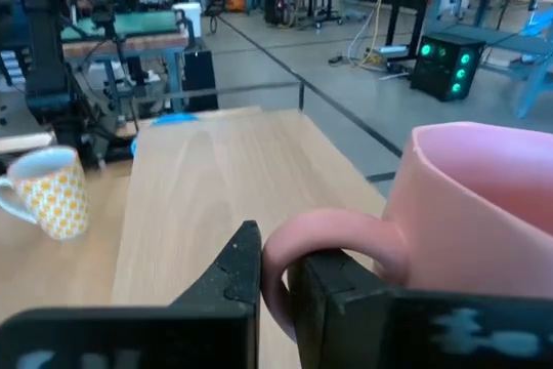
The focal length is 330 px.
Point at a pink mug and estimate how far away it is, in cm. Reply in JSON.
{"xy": [462, 239], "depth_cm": 6.8}
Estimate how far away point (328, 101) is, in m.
2.782
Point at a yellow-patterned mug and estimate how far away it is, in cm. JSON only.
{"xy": [45, 178], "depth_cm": 39.6}
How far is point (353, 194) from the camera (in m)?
0.258
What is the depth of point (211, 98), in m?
2.772
